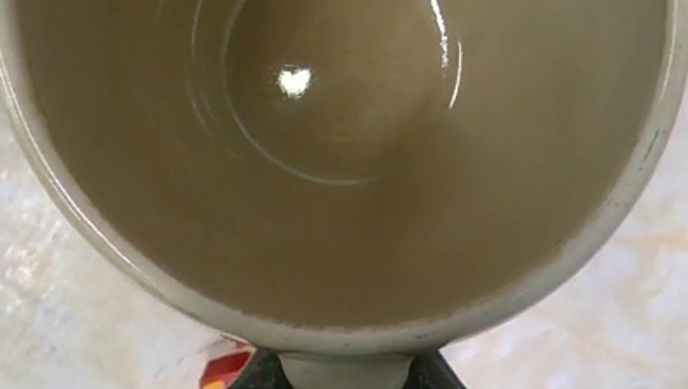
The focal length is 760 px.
<question>What is the depth value of the spot at [388, 246]?
[A] 64 millimetres
[B] 437 millimetres
[C] 230 millimetres
[D] 121 millimetres</question>
<answer>D</answer>
<question>Depth estimate for the spot at [23, 40], please.
[A] 45 millimetres
[B] 23 millimetres
[C] 91 millimetres</question>
<answer>C</answer>
<question>Which has the larger depth value, the spot at [166, 138] or the spot at [140, 264]?
[A] the spot at [140, 264]
[B] the spot at [166, 138]</question>
<answer>B</answer>
<question>Which one is closer to the lens, the spot at [205, 140] or the spot at [613, 386], in this image?
[A] the spot at [613, 386]
[B] the spot at [205, 140]</question>
<answer>B</answer>
<question>Tell me if the spot at [2, 136] is beyond 300 millimetres from the camera.
[A] No
[B] Yes</question>
<answer>A</answer>
<question>Tell me the distance between the spot at [166, 138] and the spot at [2, 136].
[A] 610 millimetres
[B] 301 millimetres
[C] 149 millimetres</question>
<answer>C</answer>
